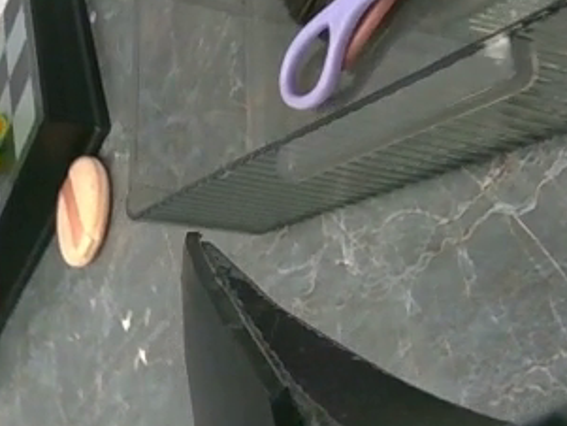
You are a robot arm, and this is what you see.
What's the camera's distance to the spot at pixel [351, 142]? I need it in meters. 0.189
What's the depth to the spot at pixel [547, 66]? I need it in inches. 6.5
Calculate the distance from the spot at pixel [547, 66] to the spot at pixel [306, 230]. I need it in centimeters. 12.5
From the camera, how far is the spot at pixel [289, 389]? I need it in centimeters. 8.3
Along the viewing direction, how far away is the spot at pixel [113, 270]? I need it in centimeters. 40.4
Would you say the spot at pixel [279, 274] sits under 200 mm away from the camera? no
